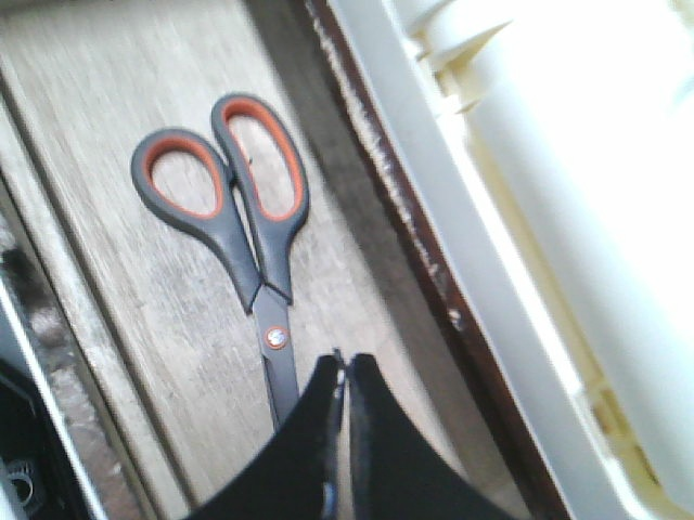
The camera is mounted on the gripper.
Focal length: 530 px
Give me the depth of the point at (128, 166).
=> 25.3 centimeters
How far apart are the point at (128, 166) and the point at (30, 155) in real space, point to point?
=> 4.0 centimeters
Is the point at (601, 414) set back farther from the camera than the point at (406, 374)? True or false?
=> False
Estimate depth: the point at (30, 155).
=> 24.0 centimeters
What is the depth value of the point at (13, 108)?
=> 24.4 centimeters
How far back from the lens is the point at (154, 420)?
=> 22.3 centimeters
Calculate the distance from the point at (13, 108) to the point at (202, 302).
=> 12.3 centimeters
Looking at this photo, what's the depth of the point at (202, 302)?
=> 24.4 centimeters
